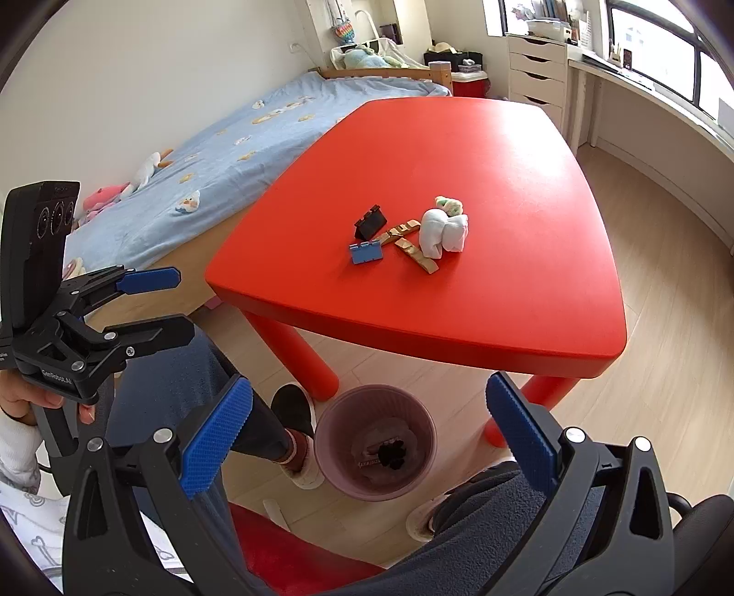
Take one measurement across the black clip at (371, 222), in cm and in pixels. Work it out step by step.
Real span ≈ 4.5 cm
Edge pixels: (355, 239), (382, 212)
Span in pixels = √((382 − 355)² + (239 − 212)²) = 38 px
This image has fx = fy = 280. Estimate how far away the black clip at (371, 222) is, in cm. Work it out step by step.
Distance from the camera = focal length × real span ÷ span in pixels = 280 × 4.5 ÷ 38 = 33.2 cm
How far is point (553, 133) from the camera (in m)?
0.418
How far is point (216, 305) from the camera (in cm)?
99.5
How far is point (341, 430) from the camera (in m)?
0.528
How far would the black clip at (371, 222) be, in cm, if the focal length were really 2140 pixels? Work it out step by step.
Distance from the camera = focal length × real span ÷ span in pixels = 2140 × 4.5 ÷ 38 = 253.4 cm
